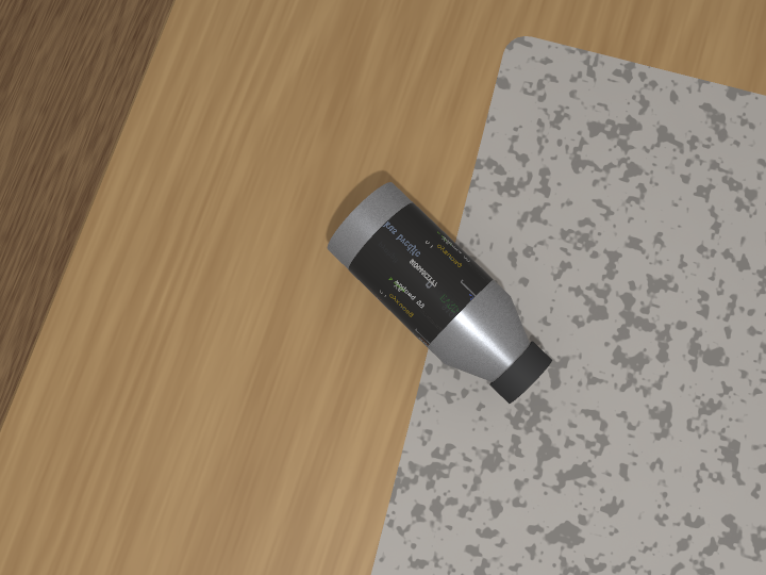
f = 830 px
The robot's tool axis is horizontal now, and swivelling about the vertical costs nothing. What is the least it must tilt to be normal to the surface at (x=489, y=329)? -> 66°.
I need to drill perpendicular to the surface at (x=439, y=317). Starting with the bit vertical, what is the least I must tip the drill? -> 31°.
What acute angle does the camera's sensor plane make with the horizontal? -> 10°.
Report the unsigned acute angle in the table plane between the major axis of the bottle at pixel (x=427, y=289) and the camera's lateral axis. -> 45°.
